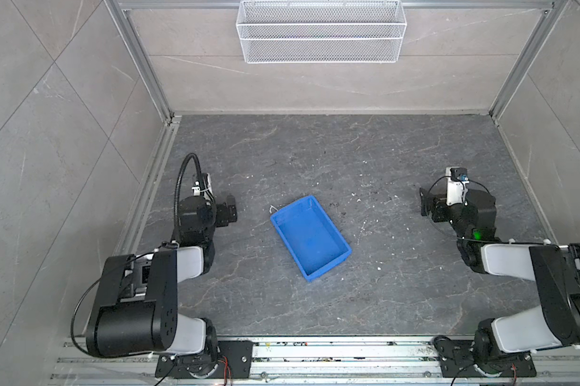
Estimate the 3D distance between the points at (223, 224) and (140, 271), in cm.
36.4
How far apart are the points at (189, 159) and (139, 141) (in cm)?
50.7
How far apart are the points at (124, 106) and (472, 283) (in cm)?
107.1
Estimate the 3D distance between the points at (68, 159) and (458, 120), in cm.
115.4
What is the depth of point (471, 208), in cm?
73.1
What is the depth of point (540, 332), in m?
0.528
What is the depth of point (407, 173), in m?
1.072
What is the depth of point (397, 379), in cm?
73.2
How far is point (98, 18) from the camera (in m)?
0.898
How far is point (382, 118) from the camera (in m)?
1.221
